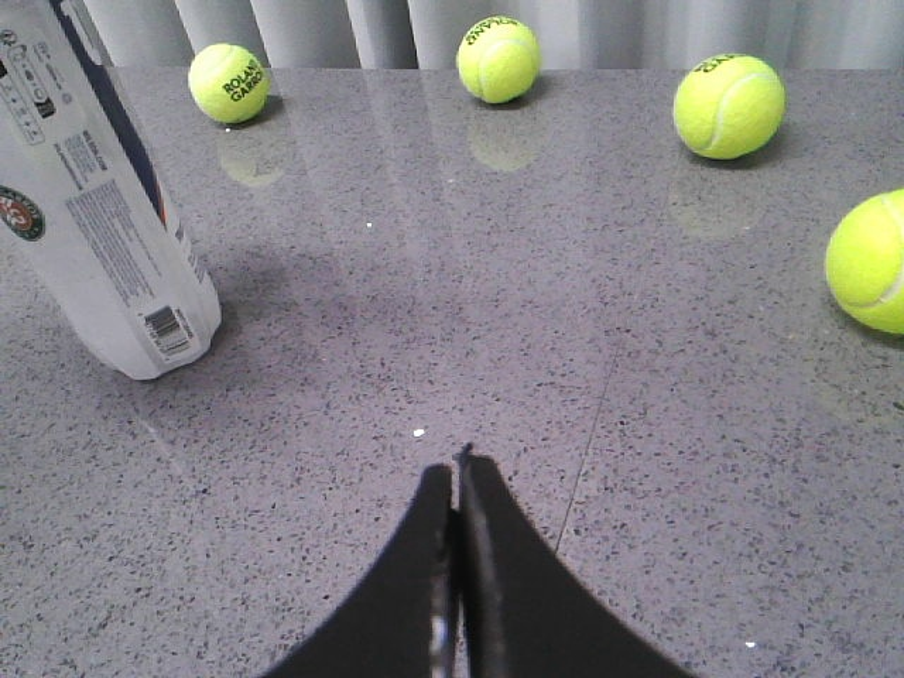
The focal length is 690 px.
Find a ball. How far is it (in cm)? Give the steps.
Pixel: (869, 260)
Opposite edges: (864, 201), (864, 325)
Size in the image = 325 - 201 = 124 px
Real size ≈ 5.6 cm
Distance from the camera = focal length * real size / size in the image = 690 * 5.6 / 124 = 31.2 cm
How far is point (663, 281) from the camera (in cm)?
37.7
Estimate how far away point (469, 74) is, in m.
0.552
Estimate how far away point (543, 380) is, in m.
0.335
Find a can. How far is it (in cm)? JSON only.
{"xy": [113, 239], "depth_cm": 32.6}
